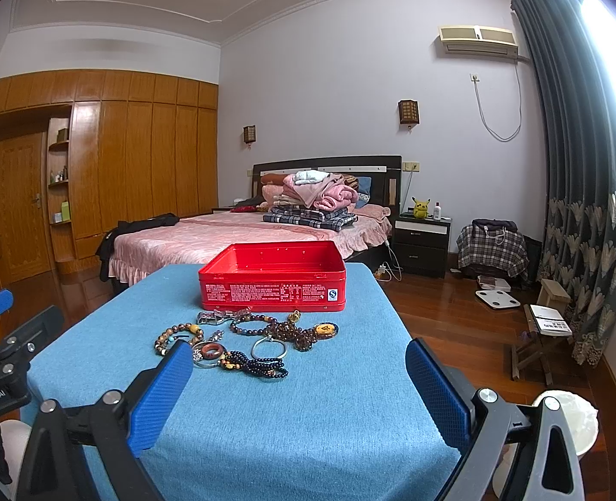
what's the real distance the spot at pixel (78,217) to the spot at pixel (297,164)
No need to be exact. From the spot at pixel (78,217) to the spot at pixel (297,164) it is 273cm.
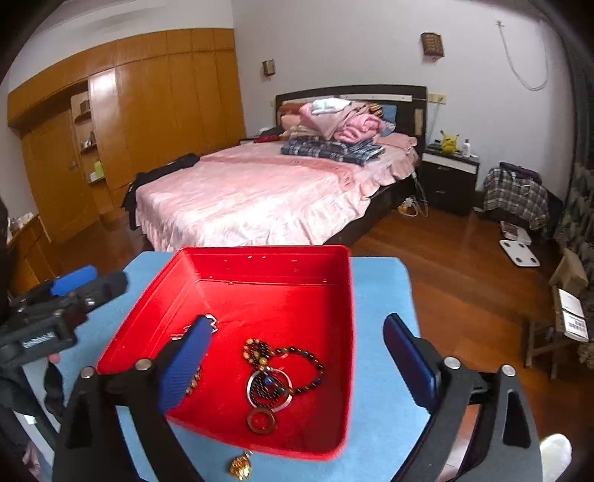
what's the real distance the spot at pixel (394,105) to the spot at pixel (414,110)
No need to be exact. From the spot at pixel (394,105) to the spot at pixel (414,110) it is 20cm.
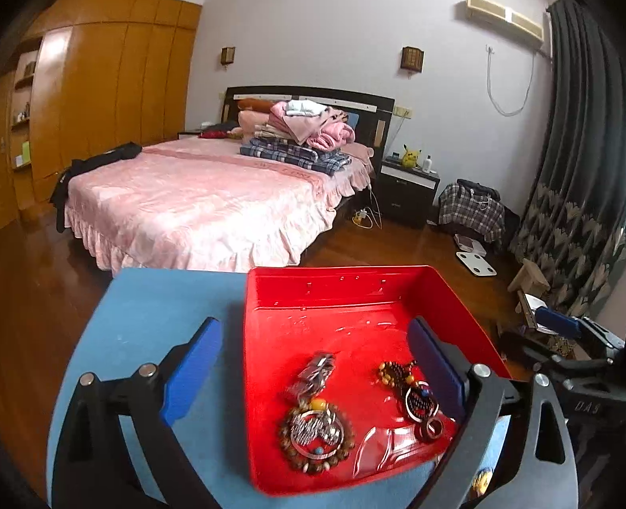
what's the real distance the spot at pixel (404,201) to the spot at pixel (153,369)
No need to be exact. From the spot at pixel (404,201) to the spot at pixel (153,369) it is 199cm.
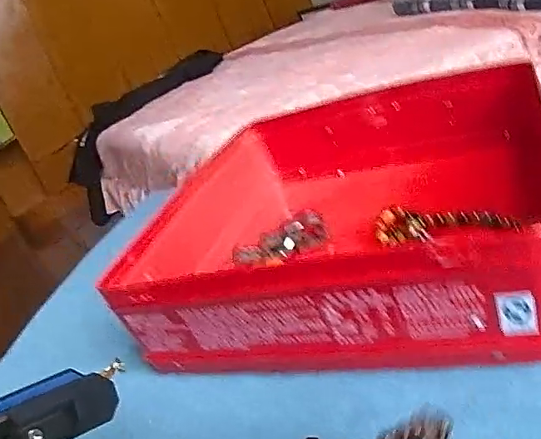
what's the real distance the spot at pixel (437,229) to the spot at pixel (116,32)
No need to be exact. From the spot at pixel (437,229) to the spot at pixel (116,32) it is 326cm.
